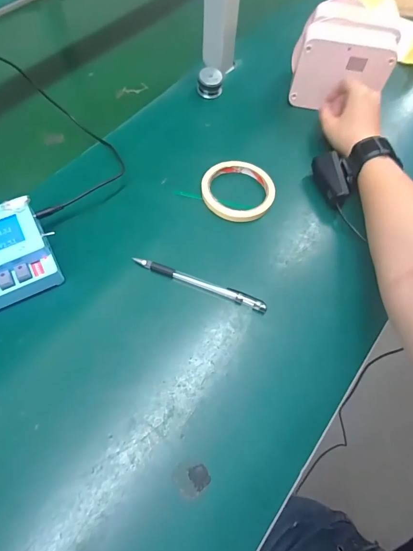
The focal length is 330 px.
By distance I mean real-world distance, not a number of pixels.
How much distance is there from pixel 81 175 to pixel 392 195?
0.379 metres

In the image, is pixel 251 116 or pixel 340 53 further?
pixel 251 116

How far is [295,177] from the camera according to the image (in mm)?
479

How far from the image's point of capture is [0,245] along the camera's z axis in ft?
1.118

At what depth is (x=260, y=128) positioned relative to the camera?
1.717 ft

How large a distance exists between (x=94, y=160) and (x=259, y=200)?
23.4 cm

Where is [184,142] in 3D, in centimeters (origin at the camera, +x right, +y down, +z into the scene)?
(-3.4, -20.1, 50.4)

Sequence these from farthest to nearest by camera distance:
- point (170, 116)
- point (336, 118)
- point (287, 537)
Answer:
point (170, 116)
point (336, 118)
point (287, 537)

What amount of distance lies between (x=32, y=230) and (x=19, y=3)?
2.029 feet

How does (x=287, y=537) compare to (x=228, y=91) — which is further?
(x=228, y=91)

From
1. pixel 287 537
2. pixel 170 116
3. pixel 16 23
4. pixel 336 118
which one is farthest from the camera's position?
pixel 16 23

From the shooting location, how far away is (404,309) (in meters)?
0.279

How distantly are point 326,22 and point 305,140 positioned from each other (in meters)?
0.147

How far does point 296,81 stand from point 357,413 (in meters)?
0.559

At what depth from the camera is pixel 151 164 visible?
476 millimetres

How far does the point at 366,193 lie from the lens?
1.277 feet

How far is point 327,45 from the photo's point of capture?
45.9 cm

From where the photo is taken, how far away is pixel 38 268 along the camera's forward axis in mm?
346

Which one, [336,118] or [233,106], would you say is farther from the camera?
[233,106]

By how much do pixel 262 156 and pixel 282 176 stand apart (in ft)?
0.159

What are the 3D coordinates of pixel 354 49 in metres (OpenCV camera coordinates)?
(0.200, -0.306, 0.458)

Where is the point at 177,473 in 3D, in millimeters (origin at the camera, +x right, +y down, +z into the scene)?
(-26, 178, 292)

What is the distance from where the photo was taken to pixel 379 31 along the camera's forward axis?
0.464m
